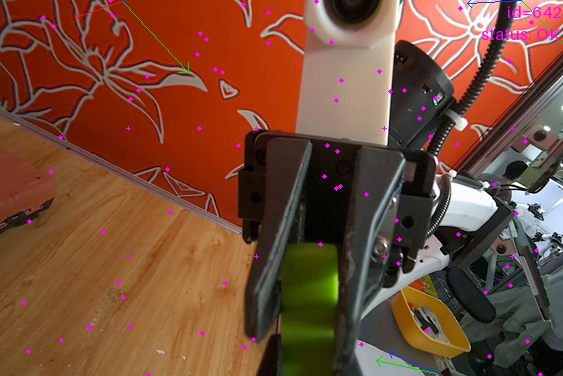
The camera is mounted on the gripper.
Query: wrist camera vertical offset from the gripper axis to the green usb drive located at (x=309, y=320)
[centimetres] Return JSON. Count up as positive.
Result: {"up_cm": 1.7}
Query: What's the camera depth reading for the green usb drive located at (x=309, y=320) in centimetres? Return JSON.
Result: {"estimate_cm": 8.4}
